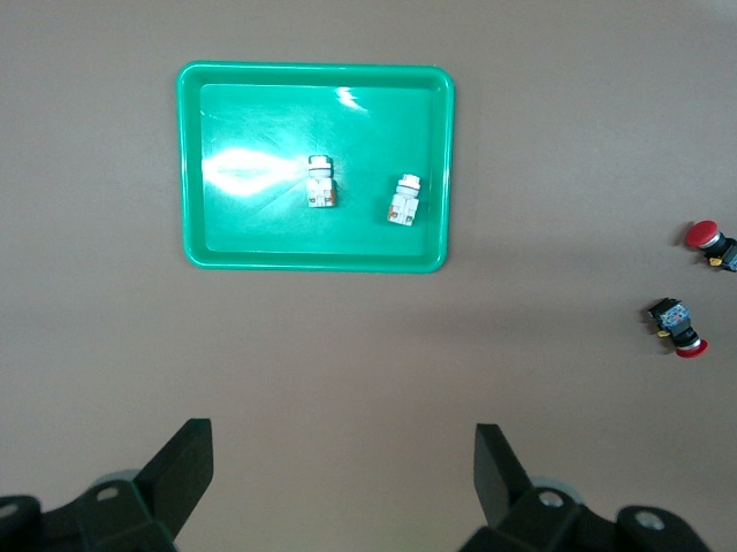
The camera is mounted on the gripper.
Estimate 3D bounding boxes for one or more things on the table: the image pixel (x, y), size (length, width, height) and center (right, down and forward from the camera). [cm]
1. green plastic tray: [248, 131]; [33.6, 25.1, 2.1]; [-6.7, -13.2, 56.8] cm

